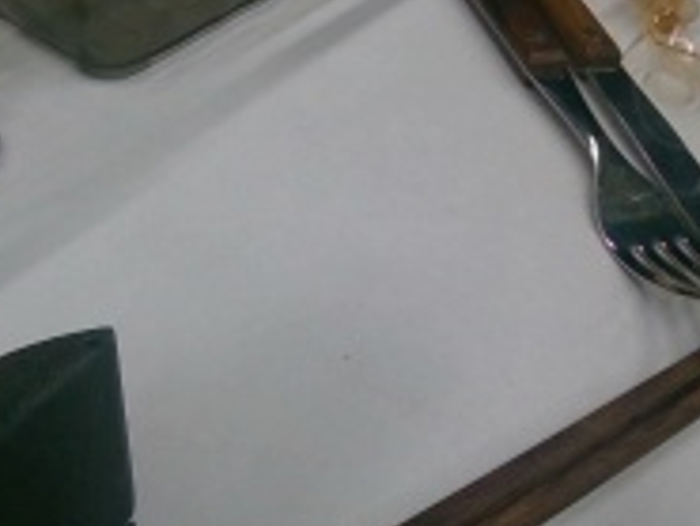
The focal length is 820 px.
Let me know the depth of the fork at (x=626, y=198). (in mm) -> The depth is 202 millimetres.
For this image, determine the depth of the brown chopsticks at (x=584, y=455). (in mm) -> About 154 millimetres.
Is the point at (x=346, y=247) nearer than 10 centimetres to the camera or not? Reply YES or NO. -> NO.
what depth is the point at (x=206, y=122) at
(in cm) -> The depth is 21.7 centimetres.
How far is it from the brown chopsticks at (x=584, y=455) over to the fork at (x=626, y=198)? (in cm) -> Best guess: 7.6 centimetres.
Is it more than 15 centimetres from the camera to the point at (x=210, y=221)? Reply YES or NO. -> YES.
